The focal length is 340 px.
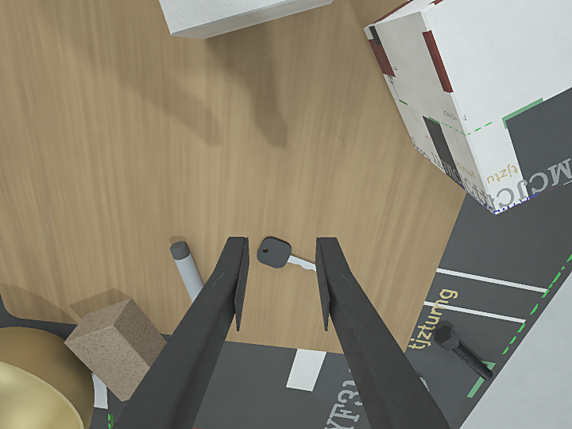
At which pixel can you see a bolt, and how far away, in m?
(453,343), 0.264 m

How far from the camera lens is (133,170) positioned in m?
0.23

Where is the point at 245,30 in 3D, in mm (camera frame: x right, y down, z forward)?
(-23, -102, 186)

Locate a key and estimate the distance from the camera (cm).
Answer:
(280, 254), 24.7 cm

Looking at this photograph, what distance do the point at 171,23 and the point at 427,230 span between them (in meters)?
0.20

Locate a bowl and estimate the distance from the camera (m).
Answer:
(50, 369), 0.243 m

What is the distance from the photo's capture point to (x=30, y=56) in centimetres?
19.6

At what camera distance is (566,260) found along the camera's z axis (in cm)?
24.5

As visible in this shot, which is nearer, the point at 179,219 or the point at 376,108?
the point at 376,108

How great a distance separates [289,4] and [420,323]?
9.81 inches

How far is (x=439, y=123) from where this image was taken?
0.14 metres

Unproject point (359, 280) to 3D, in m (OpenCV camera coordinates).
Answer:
(0.057, 0.051, 0.259)

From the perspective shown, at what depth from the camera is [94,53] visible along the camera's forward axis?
194 millimetres

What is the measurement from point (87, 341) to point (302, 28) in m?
0.26

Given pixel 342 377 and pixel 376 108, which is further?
pixel 342 377

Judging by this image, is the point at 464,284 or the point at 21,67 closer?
the point at 21,67

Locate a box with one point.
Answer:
(117, 345)

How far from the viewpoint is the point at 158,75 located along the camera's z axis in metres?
0.20

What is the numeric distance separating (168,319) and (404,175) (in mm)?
219

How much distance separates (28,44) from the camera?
0.19 m

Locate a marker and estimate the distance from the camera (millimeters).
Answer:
[187,268], 245 millimeters

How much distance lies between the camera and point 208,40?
18.9 centimetres
